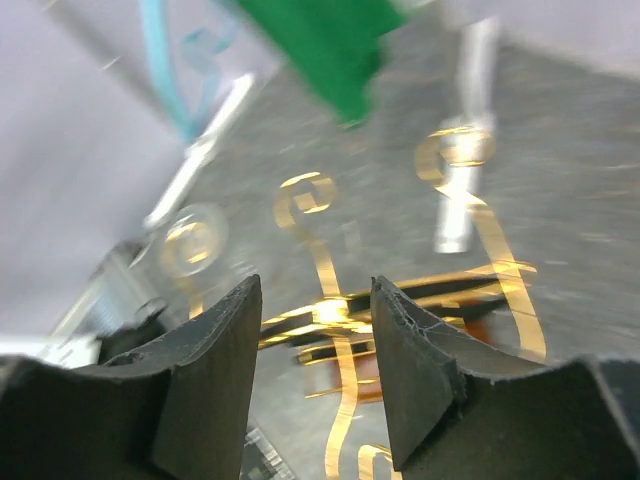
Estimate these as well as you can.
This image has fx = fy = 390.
**Question:** What's the range from the camera to pixel (486, 194)? Measure in centimetres. Answer in JSON.
**Answer:** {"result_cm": 53.6}

**Question:** So how far away from us is pixel (251, 423) in this picture? Measure in centimetres. Answer in JSON.
**Answer:** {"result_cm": 58.3}

**Question:** Under 22 centimetres from the camera, pixel (576, 132)? Answer in JSON.
**Answer:** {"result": false}

**Question:** Estimate, in the real 3D scene, the distance from pixel (112, 207) to pixel (266, 106). Measure in centimetres. Answer in JSON.
**Answer:** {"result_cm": 37.4}

**Question:** Estimate the distance between the camera and pixel (112, 207). Measure in centimetres. Answer in JSON.
**Answer:** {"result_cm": 79.0}

**Question:** Checking: how far is pixel (290, 157) from my camera right now? Measure in centimetres. Answer in JSON.
**Answer:** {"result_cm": 70.5}

**Question:** Pixel (486, 194) and pixel (290, 157): distance? Measure in centimetres. Answer in JSON.
**Answer:** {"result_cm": 34.0}

**Question:** From this vantage point, how far off is pixel (266, 106)? Measure in centimetres. Answer in JSON.
**Answer:** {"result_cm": 77.1}

